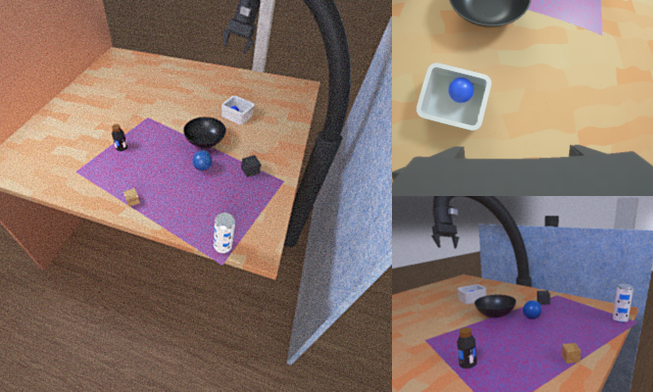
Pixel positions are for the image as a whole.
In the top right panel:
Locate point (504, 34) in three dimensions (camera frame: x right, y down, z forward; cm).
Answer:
(-3.5, -12.8, 39.6)

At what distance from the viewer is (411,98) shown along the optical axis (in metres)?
0.330

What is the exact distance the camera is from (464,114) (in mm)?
349

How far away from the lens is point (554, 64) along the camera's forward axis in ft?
1.360

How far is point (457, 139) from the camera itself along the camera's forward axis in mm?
342

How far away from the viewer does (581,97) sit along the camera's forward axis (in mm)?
420

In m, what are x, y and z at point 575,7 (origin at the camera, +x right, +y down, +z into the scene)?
(0.133, -0.222, 0.457)

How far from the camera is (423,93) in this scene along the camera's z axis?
11.44 inches

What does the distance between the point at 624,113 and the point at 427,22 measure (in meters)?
0.484

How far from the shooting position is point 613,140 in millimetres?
427

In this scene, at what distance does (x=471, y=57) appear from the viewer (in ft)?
1.219
